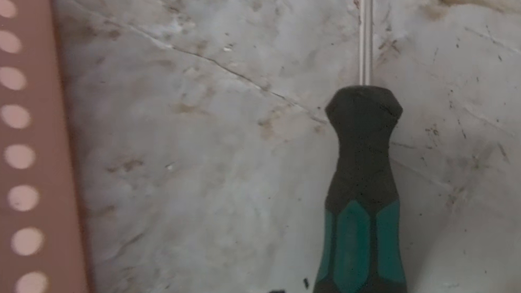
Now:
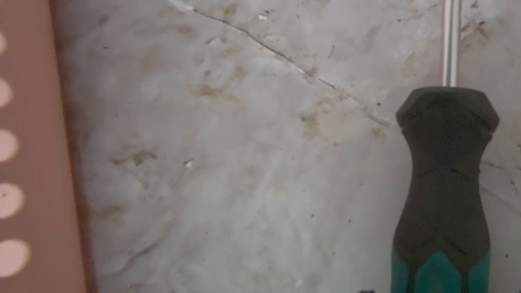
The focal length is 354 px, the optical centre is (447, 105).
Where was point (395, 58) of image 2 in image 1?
[330, 72]
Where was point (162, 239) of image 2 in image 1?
[148, 228]
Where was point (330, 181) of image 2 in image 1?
[282, 170]
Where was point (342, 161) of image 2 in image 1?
[291, 153]
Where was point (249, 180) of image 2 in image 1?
[218, 175]
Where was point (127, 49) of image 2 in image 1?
[120, 81]
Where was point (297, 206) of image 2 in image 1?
[256, 191]
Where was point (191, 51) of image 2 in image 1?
[171, 79]
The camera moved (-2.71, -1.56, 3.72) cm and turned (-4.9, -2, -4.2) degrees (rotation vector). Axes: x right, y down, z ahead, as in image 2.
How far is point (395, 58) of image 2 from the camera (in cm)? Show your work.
In image 1: (330, 72)
Lens distortion: small
With the camera's turn undone = (330, 72) rotated by (4.9, 2, 4.2) degrees = (346, 34)
Shift in x = 346 - 395 = -49 px
Pixels from centre = 346 - 447 = -101 px
Depth = (focal length * move right - pixels from centre * move ahead) / shift = (354 * (-2.71) - (-101) * 3.72) / (-49) = (-959.34 - (-375.72)) / (-49) = -583.62 / (-49) = 11.9 cm
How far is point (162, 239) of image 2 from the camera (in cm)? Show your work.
In image 1: (148, 228)
Lens distortion: small, but non-square pixels can throw off triangulation
Depth ≈ 11.8 cm
